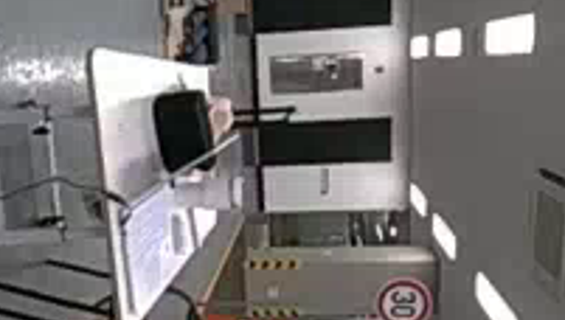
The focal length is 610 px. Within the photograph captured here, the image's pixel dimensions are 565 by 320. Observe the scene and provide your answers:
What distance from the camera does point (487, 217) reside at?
6067mm

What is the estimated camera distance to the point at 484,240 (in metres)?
6.206

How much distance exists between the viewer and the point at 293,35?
969.5cm

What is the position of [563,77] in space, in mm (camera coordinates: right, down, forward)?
(1859, -539, 4336)

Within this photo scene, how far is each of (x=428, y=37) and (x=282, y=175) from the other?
3270mm

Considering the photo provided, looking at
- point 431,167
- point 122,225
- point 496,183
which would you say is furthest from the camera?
point 431,167

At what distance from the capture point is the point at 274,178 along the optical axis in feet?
34.569

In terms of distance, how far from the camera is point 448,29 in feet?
25.234

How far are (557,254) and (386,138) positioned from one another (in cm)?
587.7

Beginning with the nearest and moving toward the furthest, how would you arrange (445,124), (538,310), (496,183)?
1. (538,310)
2. (496,183)
3. (445,124)

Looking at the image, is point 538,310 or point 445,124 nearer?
point 538,310

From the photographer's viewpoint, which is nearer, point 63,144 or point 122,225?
point 122,225

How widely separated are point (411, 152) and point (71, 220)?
8.040m

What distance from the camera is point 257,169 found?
10.439 m

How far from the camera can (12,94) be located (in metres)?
2.249

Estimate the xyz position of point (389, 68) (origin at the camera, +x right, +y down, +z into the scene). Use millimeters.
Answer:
(1594, -1369, 9693)

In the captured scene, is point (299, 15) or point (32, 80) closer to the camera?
point (32, 80)

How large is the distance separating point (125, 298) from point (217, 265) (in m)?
5.578

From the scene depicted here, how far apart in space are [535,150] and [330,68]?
5.232m

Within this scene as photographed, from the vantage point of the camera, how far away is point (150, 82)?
5.084ft

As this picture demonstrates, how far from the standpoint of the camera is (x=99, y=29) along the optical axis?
128.37 inches

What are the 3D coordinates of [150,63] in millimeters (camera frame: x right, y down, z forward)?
(-341, -247, 1565)

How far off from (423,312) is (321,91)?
532.1cm
